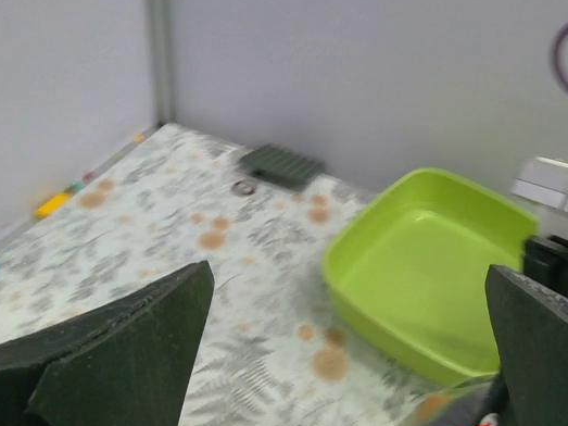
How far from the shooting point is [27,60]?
657 millimetres

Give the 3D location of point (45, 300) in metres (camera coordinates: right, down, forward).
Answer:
(-0.295, 0.110, 0.631)

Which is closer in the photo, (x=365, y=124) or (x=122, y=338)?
(x=122, y=338)

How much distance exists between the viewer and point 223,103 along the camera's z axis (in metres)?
0.92

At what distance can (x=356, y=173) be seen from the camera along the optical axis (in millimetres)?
896

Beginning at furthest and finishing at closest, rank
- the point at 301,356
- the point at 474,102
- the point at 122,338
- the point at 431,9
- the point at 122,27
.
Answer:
the point at 122,27 → the point at 474,102 → the point at 431,9 → the point at 301,356 → the point at 122,338

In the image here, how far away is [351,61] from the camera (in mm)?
770

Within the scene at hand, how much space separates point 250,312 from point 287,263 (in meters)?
0.10

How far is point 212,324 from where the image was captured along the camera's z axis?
618mm

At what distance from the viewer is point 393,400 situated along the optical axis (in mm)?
550

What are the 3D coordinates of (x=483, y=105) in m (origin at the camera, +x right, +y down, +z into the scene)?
(0.326, -0.175, 0.724)

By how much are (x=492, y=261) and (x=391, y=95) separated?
0.33 meters

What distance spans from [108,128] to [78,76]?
0.12 m

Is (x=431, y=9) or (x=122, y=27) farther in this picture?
(x=122, y=27)

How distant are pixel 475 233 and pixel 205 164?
495mm

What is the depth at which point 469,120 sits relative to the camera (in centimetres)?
74.6

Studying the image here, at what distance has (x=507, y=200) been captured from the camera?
28.88 inches

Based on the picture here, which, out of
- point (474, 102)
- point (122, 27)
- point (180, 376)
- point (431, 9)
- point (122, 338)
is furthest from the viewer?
point (122, 27)

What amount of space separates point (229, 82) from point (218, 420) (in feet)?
1.95

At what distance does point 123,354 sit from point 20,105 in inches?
26.55

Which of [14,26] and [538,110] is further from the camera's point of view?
[538,110]

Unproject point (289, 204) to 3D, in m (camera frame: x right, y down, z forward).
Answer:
(0.012, -0.014, 0.810)

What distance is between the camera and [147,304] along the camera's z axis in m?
0.11
